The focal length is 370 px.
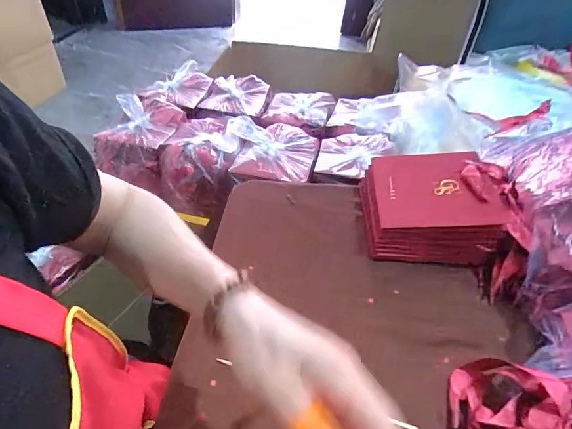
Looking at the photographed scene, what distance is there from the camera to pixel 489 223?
455mm

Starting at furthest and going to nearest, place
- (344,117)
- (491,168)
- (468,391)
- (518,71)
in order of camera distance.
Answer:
(518,71)
(344,117)
(491,168)
(468,391)

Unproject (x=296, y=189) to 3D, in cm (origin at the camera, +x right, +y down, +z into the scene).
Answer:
(1.4, -4.0, 58.9)

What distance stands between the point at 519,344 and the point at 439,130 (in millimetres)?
482

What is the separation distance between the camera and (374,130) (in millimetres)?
792

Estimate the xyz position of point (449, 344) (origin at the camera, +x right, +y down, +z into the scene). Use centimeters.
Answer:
(17.2, 13.9, 42.1)

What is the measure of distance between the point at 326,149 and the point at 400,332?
406mm

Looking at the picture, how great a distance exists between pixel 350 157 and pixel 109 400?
558 millimetres

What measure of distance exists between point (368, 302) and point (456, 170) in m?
0.211

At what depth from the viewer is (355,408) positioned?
0.188 metres

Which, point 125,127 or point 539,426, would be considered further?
point 125,127

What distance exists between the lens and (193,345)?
362 millimetres

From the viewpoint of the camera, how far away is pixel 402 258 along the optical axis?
0.494 metres

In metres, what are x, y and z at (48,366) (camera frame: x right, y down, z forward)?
(-0.122, 0.078, 0.177)

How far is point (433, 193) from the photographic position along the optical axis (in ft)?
1.657

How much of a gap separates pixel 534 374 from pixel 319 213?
300 mm

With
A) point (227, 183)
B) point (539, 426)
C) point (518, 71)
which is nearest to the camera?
point (539, 426)

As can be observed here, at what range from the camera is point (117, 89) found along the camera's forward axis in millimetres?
2339

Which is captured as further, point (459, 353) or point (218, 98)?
point (218, 98)

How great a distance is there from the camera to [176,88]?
0.882 m

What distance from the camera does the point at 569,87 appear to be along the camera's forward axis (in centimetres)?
90.4

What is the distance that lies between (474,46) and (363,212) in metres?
0.989

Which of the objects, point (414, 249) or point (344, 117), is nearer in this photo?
point (414, 249)
